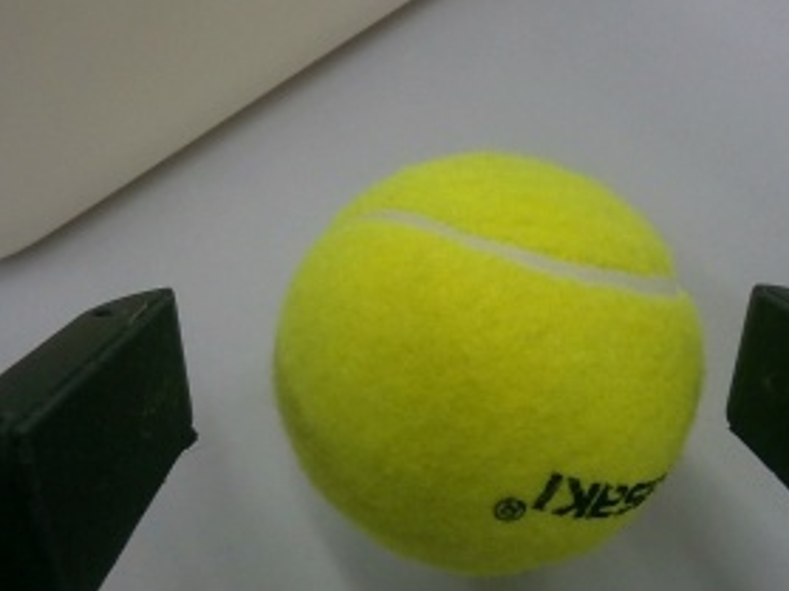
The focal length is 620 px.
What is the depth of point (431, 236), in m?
0.08
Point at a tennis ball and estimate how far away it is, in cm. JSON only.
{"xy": [490, 357], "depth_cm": 7.3}
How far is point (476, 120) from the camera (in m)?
0.17
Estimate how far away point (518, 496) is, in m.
0.07
